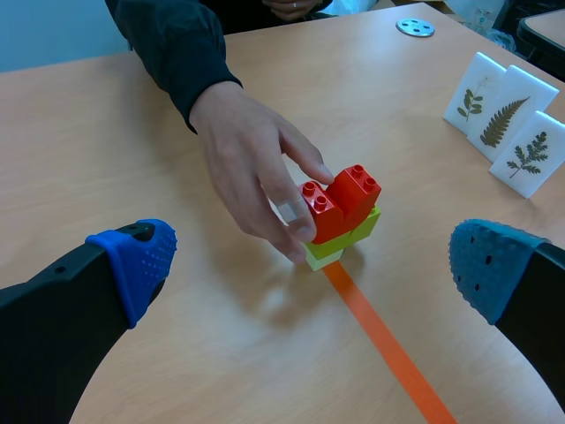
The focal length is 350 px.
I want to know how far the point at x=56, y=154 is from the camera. 38.7 cm
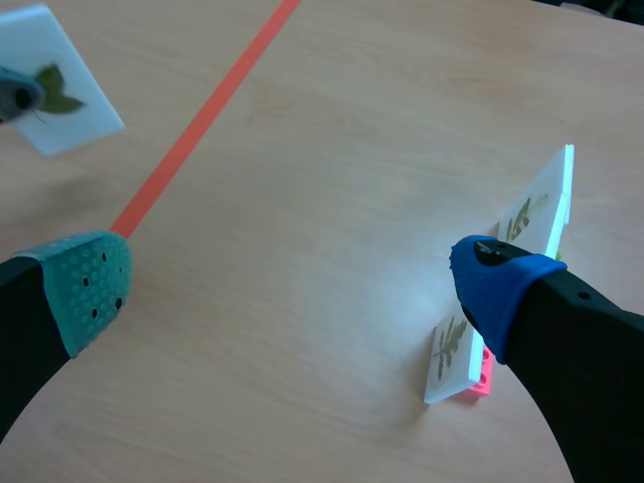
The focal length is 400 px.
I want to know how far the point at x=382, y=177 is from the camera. 36.6 cm
